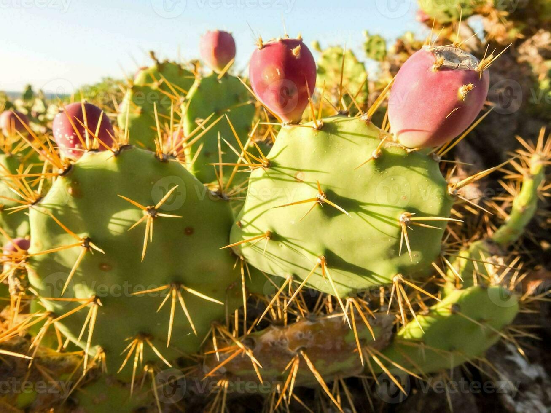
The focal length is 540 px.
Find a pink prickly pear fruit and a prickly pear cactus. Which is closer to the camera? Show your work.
Pink prickly pear fruit: pixel (436, 96), depth ≈ 26.5 cm
Prickly pear cactus: pixel (120, 249), depth ≈ 33.1 cm
Depths: 26.5 < 33.1
Answer: pink prickly pear fruit
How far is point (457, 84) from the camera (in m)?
0.261
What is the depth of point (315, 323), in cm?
37.7
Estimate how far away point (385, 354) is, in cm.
41.5
